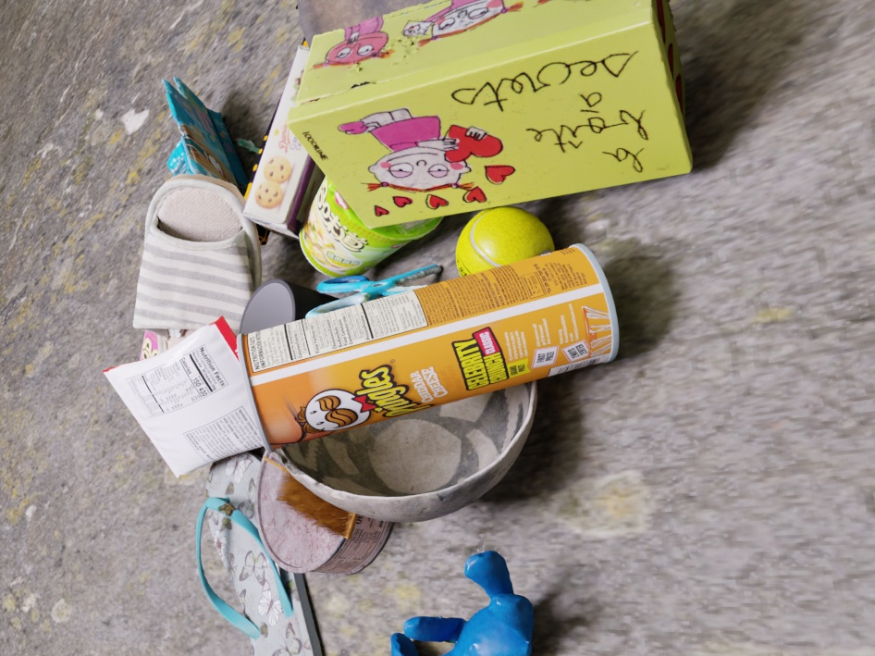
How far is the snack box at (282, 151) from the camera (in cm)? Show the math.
Opposite edges: (309, 49), (250, 220)
Physical size across the line of sight ≈ 15.9 cm
Apparent size = √((309 − 250)² + (220 − 49)²) = 181 px
Focal length ≈ 850 px
Depth = focal length × physical size / apparent size = 850 × 15.9 / 181 = 74.7 cm
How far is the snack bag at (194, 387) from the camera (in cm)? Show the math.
Opposite edges: (115, 391), (236, 336)
Physical size across the line of sight ≈ 12.0 cm
Apparent size = √((236 − 115)² + (391 − 336)²) = 133 px
Depth = focal length × physical size / apparent size = 850 × 12.0 / 133 = 76.7 cm
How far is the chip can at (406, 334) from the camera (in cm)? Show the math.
Opposite edges: (253, 394), (613, 298)
Physical size across the line of sight ≈ 22.8 cm
Apparent size = √((613 − 253)² + (394 − 298)²) = 373 px
Depth = focal length × physical size / apparent size = 850 × 22.8 / 373 = 52.0 cm
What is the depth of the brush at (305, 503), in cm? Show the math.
Opposite edges: (265, 466), (354, 526)
Physical size across the line of sight ≈ 8.3 cm
Apparent size = √((354 − 265)² + (526 − 466)²) = 107 px
Depth = focal length × physical size / apparent size = 850 × 8.3 / 107 = 65.9 cm
